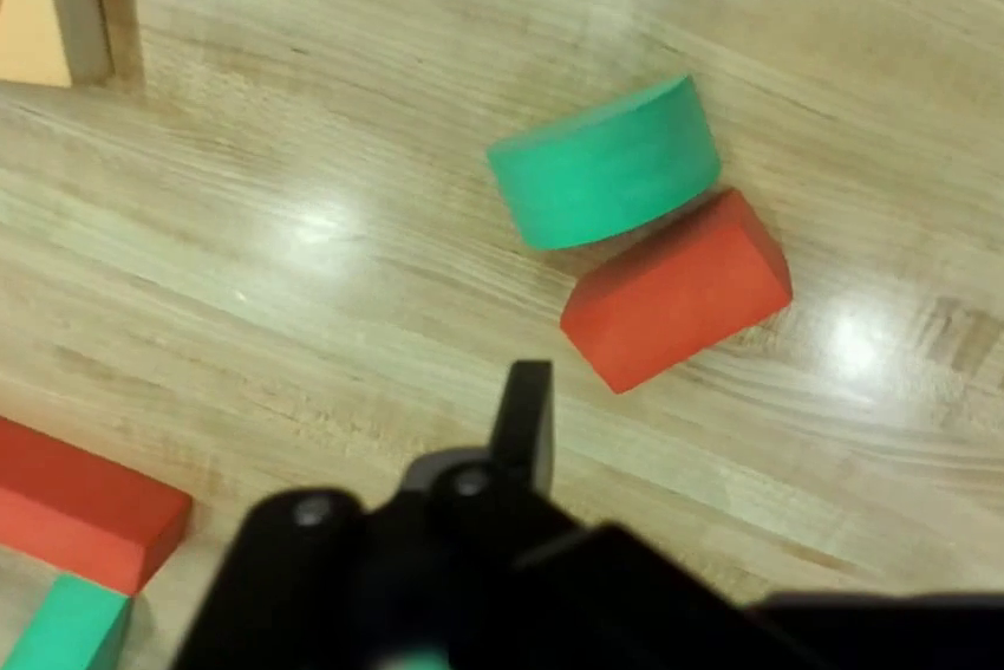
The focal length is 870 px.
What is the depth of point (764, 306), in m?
0.302
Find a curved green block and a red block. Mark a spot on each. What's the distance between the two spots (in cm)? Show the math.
Curved green block: pixel (613, 168), depth ≈ 28.5 cm
Red block: pixel (684, 299), depth ≈ 30.5 cm
Gap in the image plane ≈ 5.0 cm
Depth gap = 30.5 − 28.5 = 2.0 cm
Total distance = √(gap in the image plane² + depth gap²) = √(5.0² + 2.0²) = 5.4 cm
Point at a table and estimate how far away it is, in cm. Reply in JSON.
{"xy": [372, 344], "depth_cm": 37.0}
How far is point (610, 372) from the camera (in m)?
0.320
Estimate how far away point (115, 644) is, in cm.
46.3
